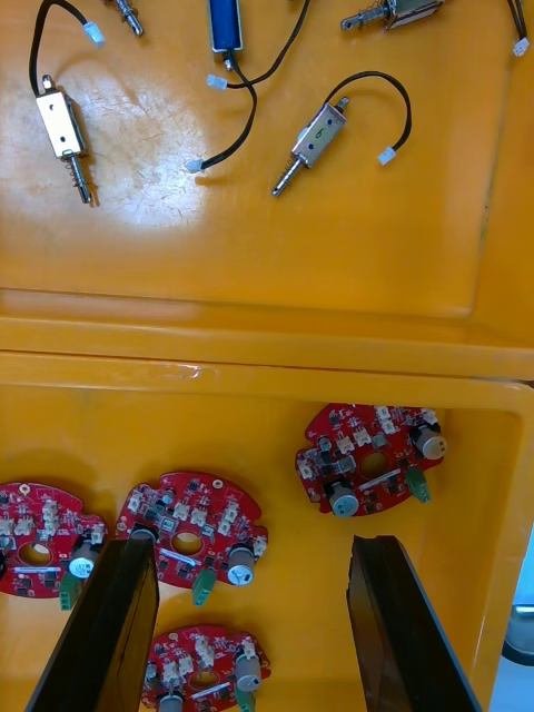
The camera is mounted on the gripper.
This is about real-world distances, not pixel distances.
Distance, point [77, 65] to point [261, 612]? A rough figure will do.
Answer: 35 cm
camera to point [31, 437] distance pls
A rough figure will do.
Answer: 26 cm
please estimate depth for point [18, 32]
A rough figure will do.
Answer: 22 cm
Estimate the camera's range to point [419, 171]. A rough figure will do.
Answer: 25 cm
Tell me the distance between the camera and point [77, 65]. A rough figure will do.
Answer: 22 cm
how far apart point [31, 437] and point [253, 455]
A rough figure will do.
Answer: 13 cm
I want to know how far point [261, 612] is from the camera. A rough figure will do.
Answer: 30 cm
